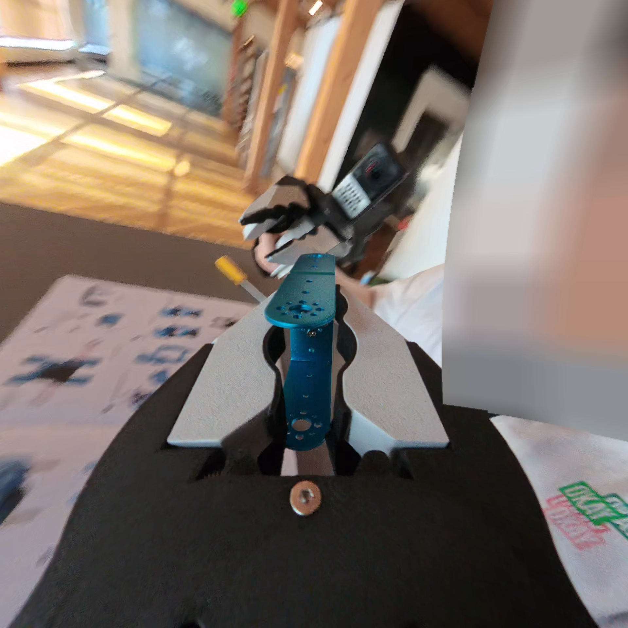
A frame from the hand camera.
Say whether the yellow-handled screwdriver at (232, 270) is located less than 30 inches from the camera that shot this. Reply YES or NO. YES.
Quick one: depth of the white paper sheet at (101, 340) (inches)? 12.0
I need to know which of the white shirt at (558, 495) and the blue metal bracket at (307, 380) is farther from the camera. white shirt
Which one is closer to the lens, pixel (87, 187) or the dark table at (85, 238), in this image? dark table at (85, 238)
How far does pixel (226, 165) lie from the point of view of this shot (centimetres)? 495.0
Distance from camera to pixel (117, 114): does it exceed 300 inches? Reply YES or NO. NO.
